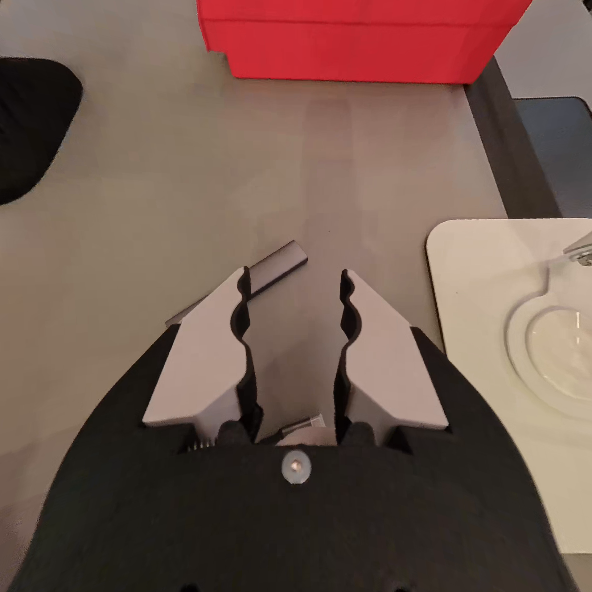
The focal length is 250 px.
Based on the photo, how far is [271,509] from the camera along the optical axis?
1.73 inches

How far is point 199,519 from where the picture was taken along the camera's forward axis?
4.3 centimetres

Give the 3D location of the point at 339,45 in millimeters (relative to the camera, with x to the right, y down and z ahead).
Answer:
(43, -244, 242)

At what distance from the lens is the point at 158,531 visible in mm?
41

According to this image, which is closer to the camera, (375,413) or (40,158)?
(375,413)

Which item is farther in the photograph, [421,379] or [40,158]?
[40,158]

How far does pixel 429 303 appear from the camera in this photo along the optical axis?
199 mm

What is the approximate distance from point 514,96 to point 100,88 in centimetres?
45.7

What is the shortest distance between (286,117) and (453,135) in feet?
0.563

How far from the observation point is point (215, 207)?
0.754 ft

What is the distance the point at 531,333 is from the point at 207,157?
12.33 inches

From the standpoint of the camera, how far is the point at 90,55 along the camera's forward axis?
0.298 metres

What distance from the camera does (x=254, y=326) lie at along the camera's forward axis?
19.5 centimetres

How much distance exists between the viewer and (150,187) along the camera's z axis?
0.238 meters

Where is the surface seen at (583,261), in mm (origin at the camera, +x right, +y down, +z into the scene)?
(212, -25, 183)

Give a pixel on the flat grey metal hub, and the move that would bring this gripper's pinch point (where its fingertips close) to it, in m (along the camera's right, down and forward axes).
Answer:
(278, 265), offset (-0.014, -0.010, 0.050)

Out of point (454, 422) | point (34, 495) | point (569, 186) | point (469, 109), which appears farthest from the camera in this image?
point (469, 109)

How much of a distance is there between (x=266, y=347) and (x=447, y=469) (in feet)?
0.484
